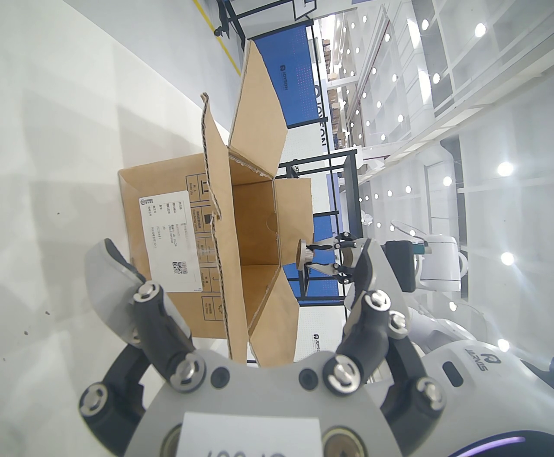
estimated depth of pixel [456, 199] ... 3.945 metres.
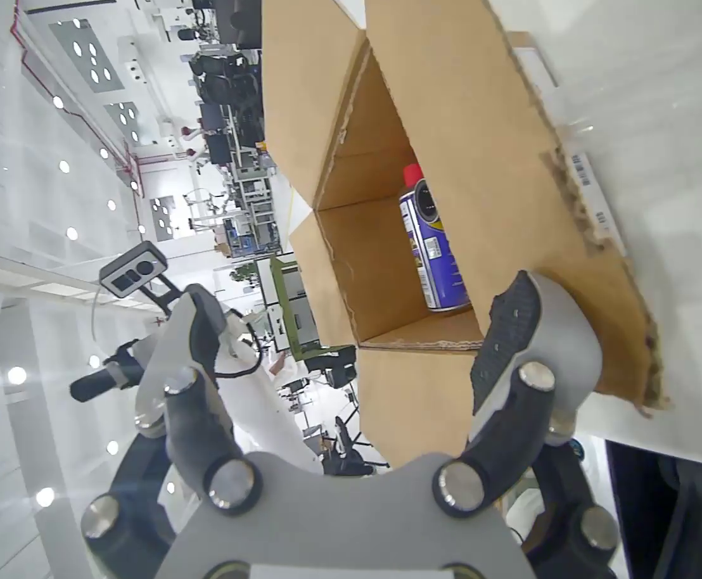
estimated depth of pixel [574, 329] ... 0.077 metres.
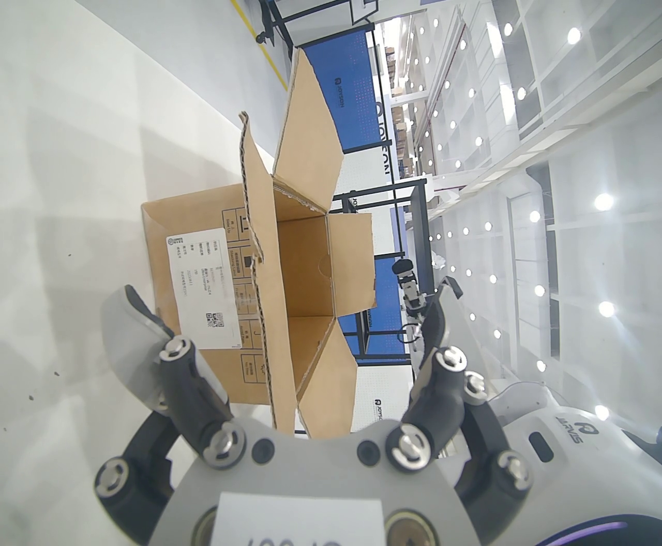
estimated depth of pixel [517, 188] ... 4.205 metres.
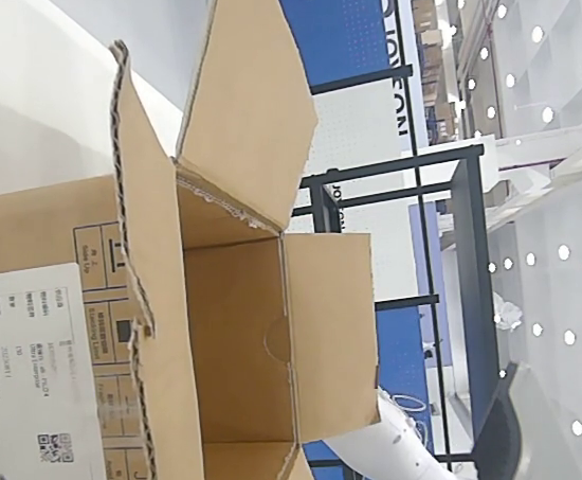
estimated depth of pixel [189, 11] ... 3.022 metres.
